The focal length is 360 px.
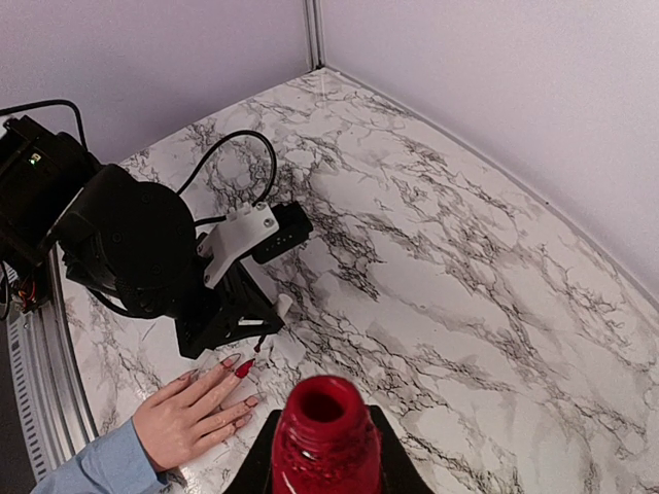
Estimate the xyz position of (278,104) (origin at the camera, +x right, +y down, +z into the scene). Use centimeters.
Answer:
(-8.9, -29.6, 71.2)

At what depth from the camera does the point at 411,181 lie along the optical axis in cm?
53.9

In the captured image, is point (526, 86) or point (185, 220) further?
point (526, 86)

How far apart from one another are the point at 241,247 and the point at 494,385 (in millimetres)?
307

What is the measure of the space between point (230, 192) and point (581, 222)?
0.571 m

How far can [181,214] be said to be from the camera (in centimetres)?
18.7

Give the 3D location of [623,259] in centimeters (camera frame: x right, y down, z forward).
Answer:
(46.9, 2.4, 41.1)

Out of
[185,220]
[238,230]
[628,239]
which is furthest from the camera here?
[628,239]

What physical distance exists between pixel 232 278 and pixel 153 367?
0.681 feet

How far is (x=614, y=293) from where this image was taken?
0.384 meters

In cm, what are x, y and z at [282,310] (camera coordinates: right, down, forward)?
(-3.7, 6.4, 34.1)

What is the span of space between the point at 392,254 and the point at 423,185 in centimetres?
14.4

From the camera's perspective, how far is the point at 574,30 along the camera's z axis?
32.7 cm

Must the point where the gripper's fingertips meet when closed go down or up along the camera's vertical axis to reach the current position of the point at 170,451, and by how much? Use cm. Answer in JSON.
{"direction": "down", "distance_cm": 15.9}

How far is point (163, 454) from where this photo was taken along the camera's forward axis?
0.971ft

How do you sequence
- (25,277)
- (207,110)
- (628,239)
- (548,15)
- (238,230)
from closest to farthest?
(238,230), (548,15), (628,239), (25,277), (207,110)

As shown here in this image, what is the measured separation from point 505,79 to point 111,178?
1.815 feet

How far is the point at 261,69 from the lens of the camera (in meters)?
0.795

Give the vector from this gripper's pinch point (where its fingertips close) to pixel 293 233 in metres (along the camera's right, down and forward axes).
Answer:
(-0.022, -0.060, 0.179)

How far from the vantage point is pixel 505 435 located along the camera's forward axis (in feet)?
1.003

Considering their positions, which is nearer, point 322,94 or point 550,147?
point 550,147

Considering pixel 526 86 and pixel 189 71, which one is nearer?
pixel 526 86

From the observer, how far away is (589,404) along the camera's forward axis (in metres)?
0.305

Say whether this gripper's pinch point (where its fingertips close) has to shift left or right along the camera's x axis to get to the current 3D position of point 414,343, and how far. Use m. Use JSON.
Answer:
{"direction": "right", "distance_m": 0.105}

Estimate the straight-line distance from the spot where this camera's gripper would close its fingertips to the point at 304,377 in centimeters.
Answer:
29.3

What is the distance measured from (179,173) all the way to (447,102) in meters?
0.508

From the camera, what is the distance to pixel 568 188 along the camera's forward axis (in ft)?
1.520
